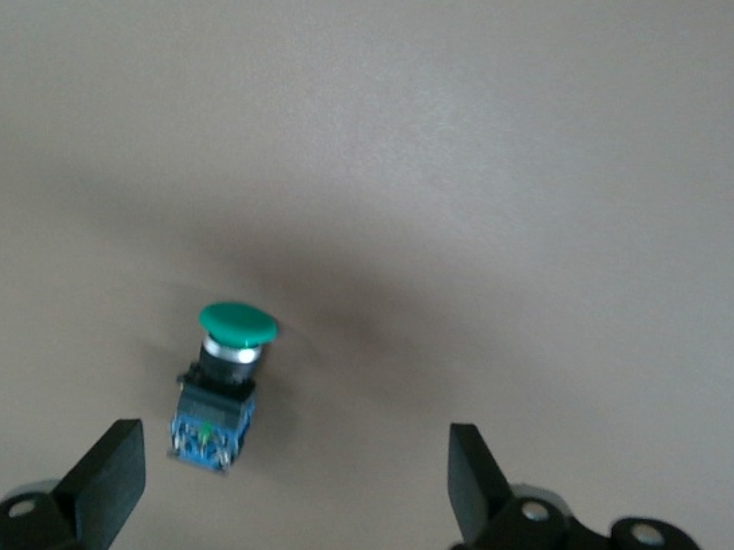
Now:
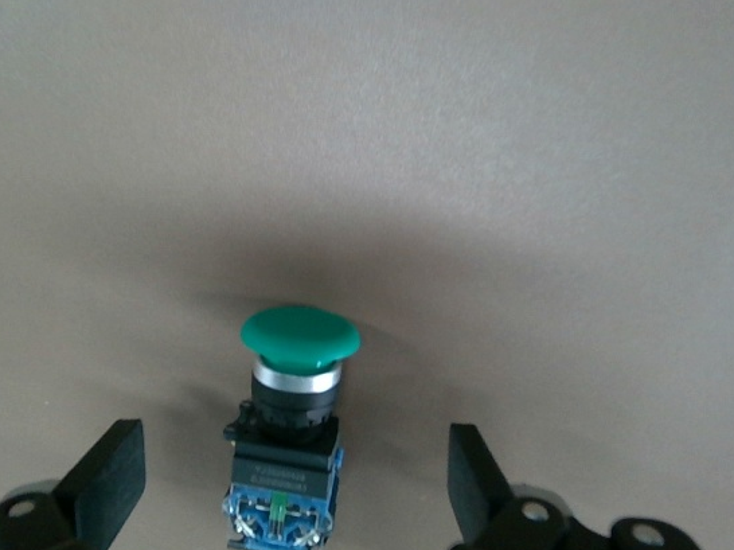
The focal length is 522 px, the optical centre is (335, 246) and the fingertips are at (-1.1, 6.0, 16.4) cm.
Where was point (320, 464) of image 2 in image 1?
[236, 408]
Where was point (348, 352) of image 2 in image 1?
[268, 339]
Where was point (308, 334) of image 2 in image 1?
[243, 323]
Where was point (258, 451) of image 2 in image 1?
[197, 393]
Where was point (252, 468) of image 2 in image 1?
[191, 404]
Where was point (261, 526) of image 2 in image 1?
[191, 445]
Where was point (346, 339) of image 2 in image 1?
[268, 330]
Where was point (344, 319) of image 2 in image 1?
[270, 316]
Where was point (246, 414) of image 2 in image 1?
[193, 371]
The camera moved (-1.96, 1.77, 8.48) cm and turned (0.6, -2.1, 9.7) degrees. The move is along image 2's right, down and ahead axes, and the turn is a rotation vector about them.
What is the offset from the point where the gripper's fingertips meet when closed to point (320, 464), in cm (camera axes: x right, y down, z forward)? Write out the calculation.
In image 1: (236, 408)
Lens distortion: small
Corrected for the turn = (236, 408) rotated by (-0.6, 2.1, -9.7) degrees = (284, 426)
Shift in y = 426 − 464 = -38 px
Pixels from centre = 426 − 246 = 180 px
Depth = (focal length × move down − pixels from centre × move ahead) ÷ shift = (522 × 1.77 − 180 × 8.48) ÷ (-38) = (923.94 − 1526.4) ÷ (-38) = -602.46 ÷ (-38) = 15.9 cm
Right of the camera = (x − centre x) × depth ÷ focal length = (320 − 335) × 15.9 ÷ 522 = -0.5 cm
Down from the camera = (y − centre y) × depth ÷ focal length = (464 − 246) × 15.9 ÷ 522 = 6.6 cm
Offset = (right, down, depth) − fingertips = (-0.5, 6.6, 15.9) − (-1.1, 6.0, 16.4) = (0.6, 0.6, -0.5) cm
Would closing now pinch that exact spot? yes
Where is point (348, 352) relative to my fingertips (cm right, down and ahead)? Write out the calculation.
In image 1: (268, 339)
Lens distortion: small
Corrected for the turn = (268, 339) rotated by (-0.6, 2.1, -9.7) degrees = (304, 353)
Shift in x = 304 − 348 = -44 px
Pixels from centre = 304 − 335 = -31 px
Depth = (focal length × move right − pixels from centre × move ahead) ÷ shift = (522 × (-1.96) − (-31) × 8.48) ÷ (-44) = (-1023.12 − (-262.88)) ÷ (-44) = -760.24 ÷ (-44) = 17.3 cm
Right of the camera = (x − centre x) × depth ÷ focal length = (348 − 335) × 17.3 ÷ 522 = 0.4 cm
Down from the camera = (y − centre y) × depth ÷ focal length = (352 − 246) × 17.3 ÷ 522 = 3.5 cm
Offset = (right, down, depth) − fingertips = (0.4, 3.5, 17.3) − (-1.1, 6.0, 16.4) = (1.5, -2.5, 0.9) cm
Would closing now pinch that exact spot? no
